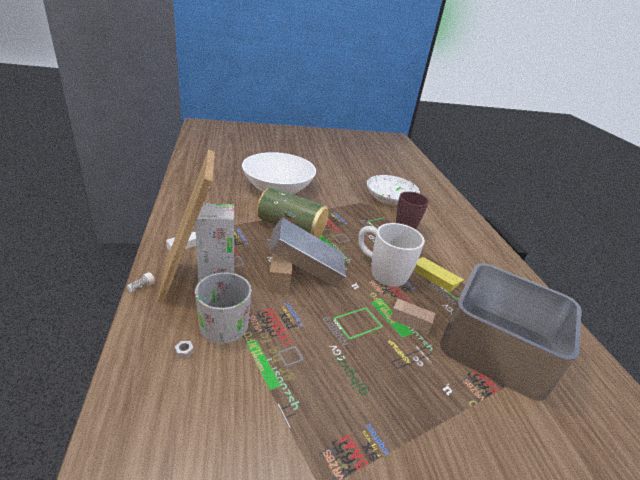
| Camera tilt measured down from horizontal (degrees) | 34° |
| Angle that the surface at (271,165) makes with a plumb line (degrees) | 37° |
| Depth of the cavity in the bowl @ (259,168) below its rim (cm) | 4.8 centimetres |
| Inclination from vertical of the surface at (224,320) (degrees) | 2° |
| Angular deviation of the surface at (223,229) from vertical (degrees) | 0° |
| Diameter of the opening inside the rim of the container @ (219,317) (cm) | 6.5 centimetres |
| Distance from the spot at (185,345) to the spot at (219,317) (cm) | 6.1 centimetres |
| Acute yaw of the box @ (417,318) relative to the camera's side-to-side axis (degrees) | 25° |
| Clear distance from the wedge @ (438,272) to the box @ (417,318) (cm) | 9.4 centimetres |
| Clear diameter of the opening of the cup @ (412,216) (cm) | 5.2 centimetres |
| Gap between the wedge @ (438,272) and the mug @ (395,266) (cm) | 1.1 centimetres |
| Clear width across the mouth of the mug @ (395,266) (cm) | 7.1 centimetres |
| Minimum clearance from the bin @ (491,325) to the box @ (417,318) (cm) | 1.9 centimetres |
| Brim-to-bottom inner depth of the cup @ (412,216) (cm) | 6.8 centimetres |
